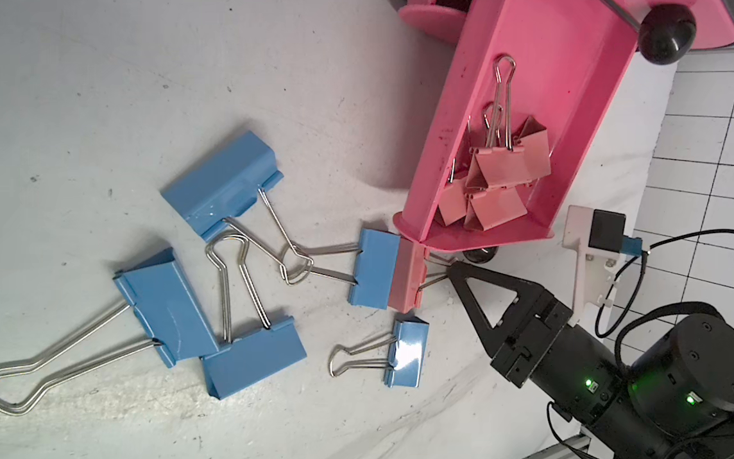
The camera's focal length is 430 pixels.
Question: Given point column 226, row 128 and point column 54, row 29, return the one closer to the camera.
Answer: point column 54, row 29

Question: the depth at point column 114, row 359, in millimetres? Just the number.
Answer: 227

Question: Which is the closer of the two, point column 341, row 322 or point column 688, row 255?
Answer: point column 341, row 322

Question: How far does point column 11, row 419 lie from the point of view of this shot, in millimetres? Just the number.
Answer: 210

Question: Camera distance of point column 458, row 275, in millimetres? Just the number.
Answer: 359

Question: Estimate the distance that separates point column 341, row 322 and point column 114, row 359. I need it in millimetres. Just the number.
Answer: 133

